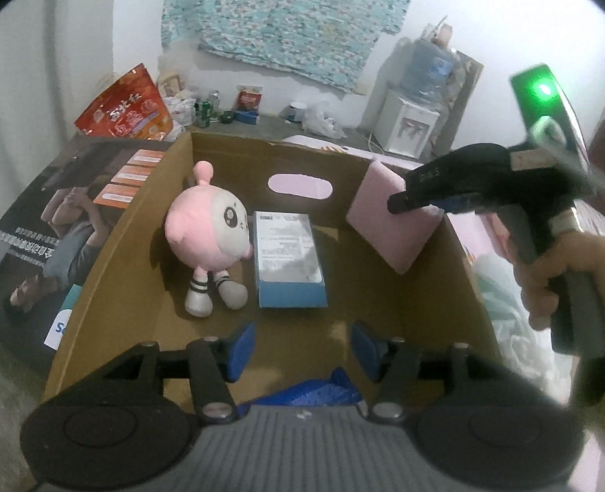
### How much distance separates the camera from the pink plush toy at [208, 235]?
approximately 24.7 cm

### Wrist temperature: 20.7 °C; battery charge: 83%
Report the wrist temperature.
The wrist temperature is 20.7 °C.

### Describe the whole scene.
A black gripper with blue fingertips hangs over an open cardboard box holding a pink and white plush toy, a blue and white box and a shiny blue item. On the right, a hand grips a black device whose jaws hold a pink, flat-sided object at the box's edge. Behind them are a water dispenser, a red and orange bag and assorted clutter against a white wall with a patterned teal covering.

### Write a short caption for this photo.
Gripper above an open box of assorted items

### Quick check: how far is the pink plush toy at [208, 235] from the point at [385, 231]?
approximately 17.1 cm

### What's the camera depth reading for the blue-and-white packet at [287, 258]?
approximately 31.4 cm

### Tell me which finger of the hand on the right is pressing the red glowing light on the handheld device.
The glowing light on the handheld device is green, not red, and no finger is pressing it.

